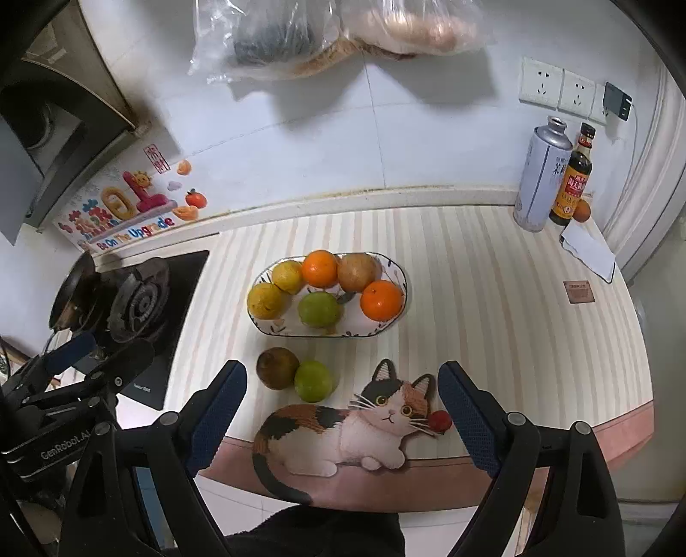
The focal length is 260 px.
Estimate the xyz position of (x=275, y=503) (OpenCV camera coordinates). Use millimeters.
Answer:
(-301, 964, 888)

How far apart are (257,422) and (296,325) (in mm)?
177

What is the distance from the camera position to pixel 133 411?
41.4 centimetres

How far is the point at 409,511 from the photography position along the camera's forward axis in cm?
26.1

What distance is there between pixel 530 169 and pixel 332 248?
1.385 feet

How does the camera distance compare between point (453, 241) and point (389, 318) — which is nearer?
point (389, 318)

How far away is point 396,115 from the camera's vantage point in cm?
37.3

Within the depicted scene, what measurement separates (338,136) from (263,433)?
0.52 m

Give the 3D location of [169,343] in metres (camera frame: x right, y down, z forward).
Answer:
(-0.375, 0.114, 0.483)

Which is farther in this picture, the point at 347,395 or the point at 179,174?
the point at 179,174

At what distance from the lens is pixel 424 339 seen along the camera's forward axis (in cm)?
38.9

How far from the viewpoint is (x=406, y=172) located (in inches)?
18.89

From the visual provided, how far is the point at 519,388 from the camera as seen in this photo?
1.026 feet

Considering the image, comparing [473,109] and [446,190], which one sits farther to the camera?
[446,190]

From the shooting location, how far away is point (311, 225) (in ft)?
1.87

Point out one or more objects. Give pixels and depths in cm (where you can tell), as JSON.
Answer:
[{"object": "spray can", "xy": [541, 176], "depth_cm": 34.0}, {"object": "oval patterned dish", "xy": [387, 327], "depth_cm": 41.3}, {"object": "green fruit", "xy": [313, 380], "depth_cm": 34.7}, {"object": "sauce bottle", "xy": [572, 176]}, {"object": "brown-red fruit", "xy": [277, 367], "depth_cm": 35.7}]

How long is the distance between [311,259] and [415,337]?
210 millimetres

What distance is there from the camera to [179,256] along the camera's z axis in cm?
63.0
